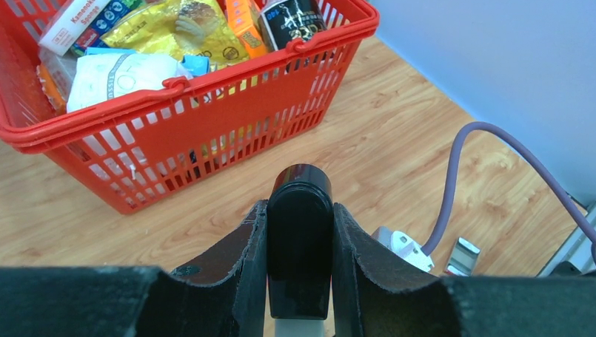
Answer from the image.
**Question:** How far is the surface at (x=115, y=15) from me, looking through this camera?
A) 201 cm
B) 45 cm
C) 425 cm
D) 95 cm
**Answer:** B

**Question:** If I'm looking through this camera, how far away is the surface at (x=146, y=262)?
A) 45 cm
B) 98 cm
C) 466 cm
D) 214 cm
**Answer:** A

**Question:** Along the viewing direction, how far away is the surface at (x=120, y=35)?
A) 22 cm
B) 45 cm
**Answer:** B

**Question:** Which is farther out, the surface at (x=78, y=97) or the surface at (x=15, y=186)?
A) the surface at (x=15, y=186)
B) the surface at (x=78, y=97)
**Answer:** A

**Question:** How far away does the surface at (x=124, y=242) sit from the point where this was shot?
A) 81 cm
B) 46 cm
C) 142 cm
D) 248 cm
**Answer:** B

**Question:** I'd like the distance from the camera to the surface at (x=363, y=251).
A) 9 cm
B) 24 cm
C) 5 cm
D) 14 cm
**Answer:** A

**Question:** Tell me how far it is between the surface at (x=115, y=15) and the surface at (x=363, y=251).
A) 51 cm
B) 106 cm
**Answer:** A

